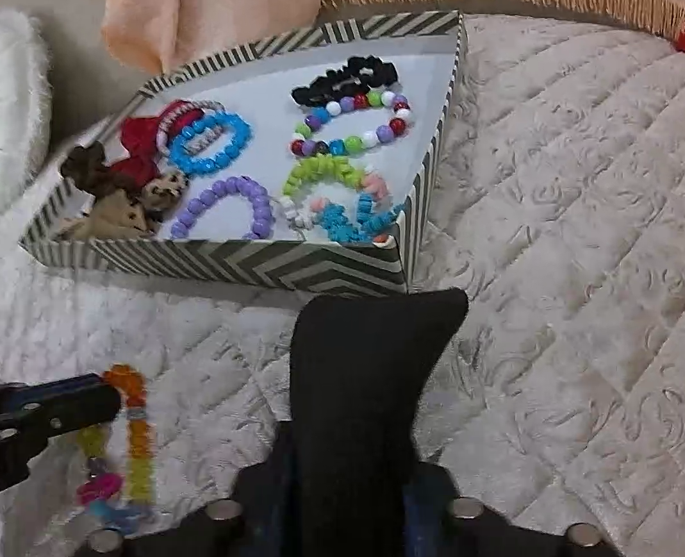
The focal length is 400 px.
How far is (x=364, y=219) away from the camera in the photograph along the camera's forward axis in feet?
0.56

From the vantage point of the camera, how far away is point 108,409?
15.6 cm

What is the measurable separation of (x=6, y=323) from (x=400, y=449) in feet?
1.20

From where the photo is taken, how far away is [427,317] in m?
0.11

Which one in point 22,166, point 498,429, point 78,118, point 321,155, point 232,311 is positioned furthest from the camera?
point 78,118

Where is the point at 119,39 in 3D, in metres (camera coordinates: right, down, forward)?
(-0.276, -0.318, 0.379)

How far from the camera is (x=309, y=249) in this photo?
0.443 ft

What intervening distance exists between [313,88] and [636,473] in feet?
0.94

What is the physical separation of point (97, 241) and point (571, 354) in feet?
0.76

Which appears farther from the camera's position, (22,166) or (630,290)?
(22,166)

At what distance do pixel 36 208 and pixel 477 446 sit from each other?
0.55m

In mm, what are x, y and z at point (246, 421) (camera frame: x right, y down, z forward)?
(-37, 53, 139)

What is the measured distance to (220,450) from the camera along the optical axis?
0.13m

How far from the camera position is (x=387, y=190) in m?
0.18

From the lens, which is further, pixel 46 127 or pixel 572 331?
pixel 46 127

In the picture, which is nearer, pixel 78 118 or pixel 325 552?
pixel 325 552

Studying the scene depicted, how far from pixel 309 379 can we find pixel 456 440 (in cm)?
5.1

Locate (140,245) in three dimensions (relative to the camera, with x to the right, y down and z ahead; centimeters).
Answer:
(-9.8, -1.8, 17.5)

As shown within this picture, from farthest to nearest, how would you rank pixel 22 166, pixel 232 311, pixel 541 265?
1. pixel 22 166
2. pixel 232 311
3. pixel 541 265

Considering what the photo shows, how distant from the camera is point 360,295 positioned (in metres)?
0.16

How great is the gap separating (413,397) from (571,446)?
0.06 metres

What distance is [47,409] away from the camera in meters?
0.13

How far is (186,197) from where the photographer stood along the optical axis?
0.24 metres
